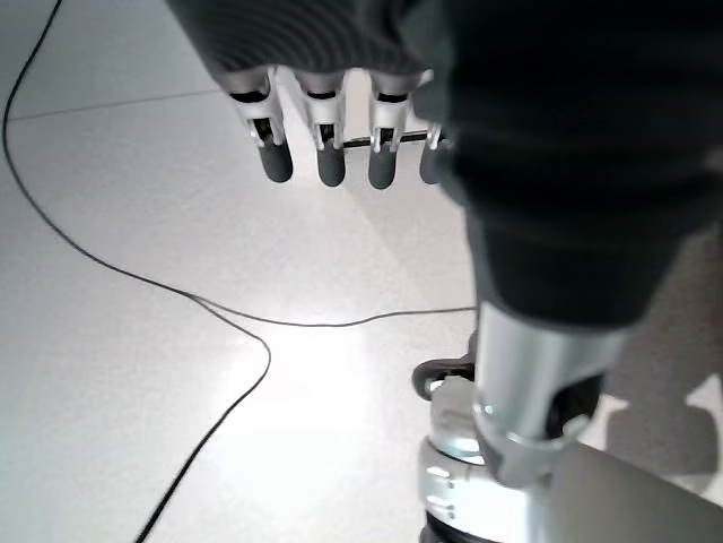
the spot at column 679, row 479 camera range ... 493 mm
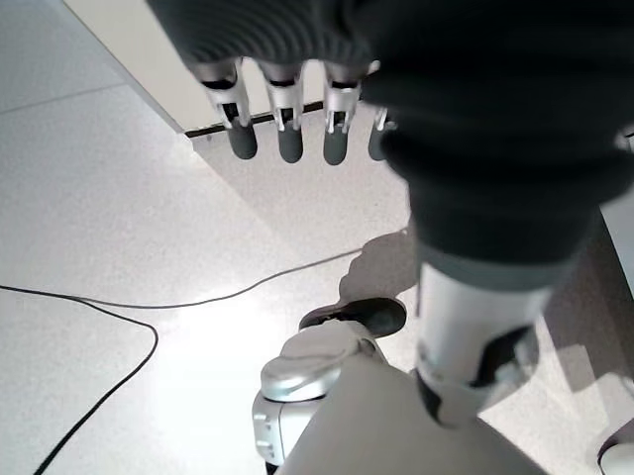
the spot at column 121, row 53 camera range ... 439 mm
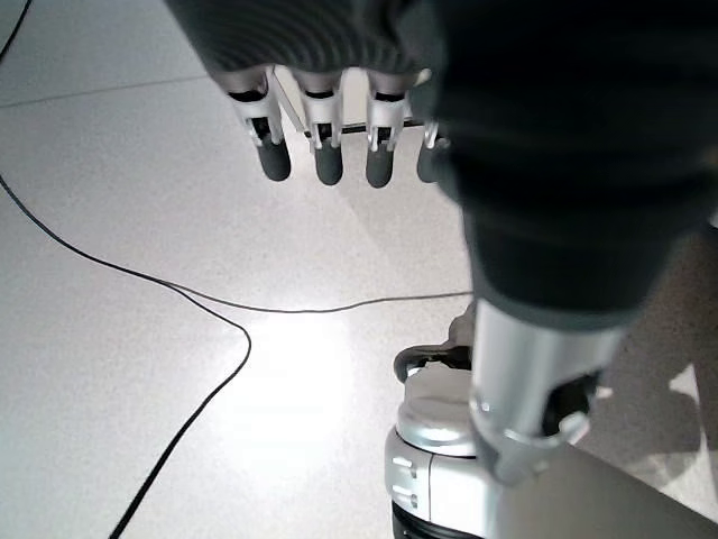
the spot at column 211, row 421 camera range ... 601 mm
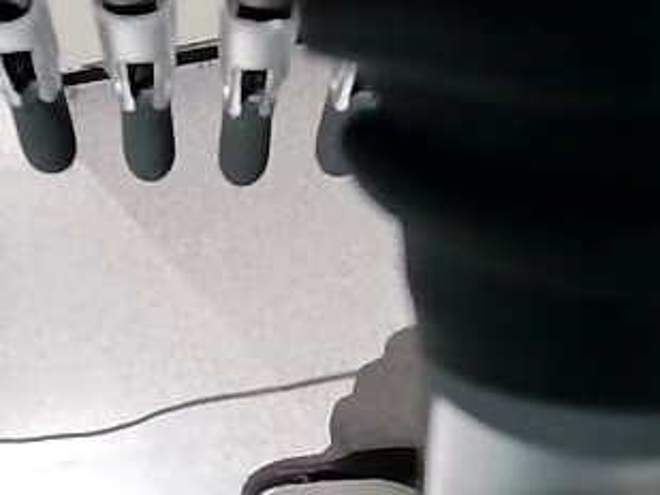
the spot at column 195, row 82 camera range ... 681 mm
